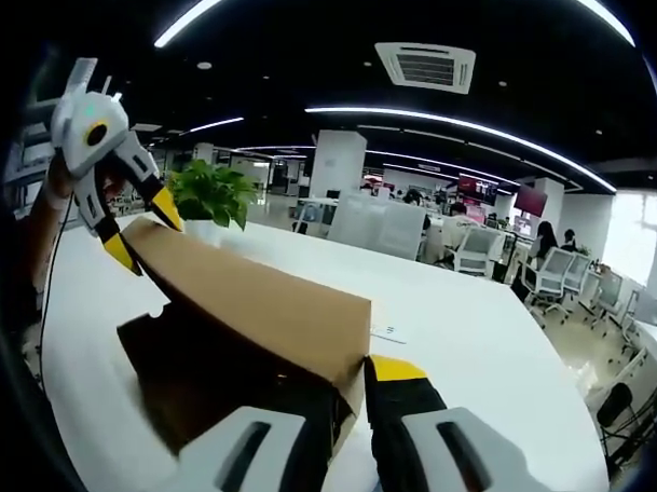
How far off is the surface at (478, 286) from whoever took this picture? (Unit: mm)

around 745 mm

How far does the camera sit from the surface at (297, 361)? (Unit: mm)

around 75 mm

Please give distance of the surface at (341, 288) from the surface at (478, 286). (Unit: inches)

around 22.3 in

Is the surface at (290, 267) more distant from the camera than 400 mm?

yes

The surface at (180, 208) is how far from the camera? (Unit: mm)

around 608 mm

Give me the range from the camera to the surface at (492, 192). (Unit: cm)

around 260.6 cm

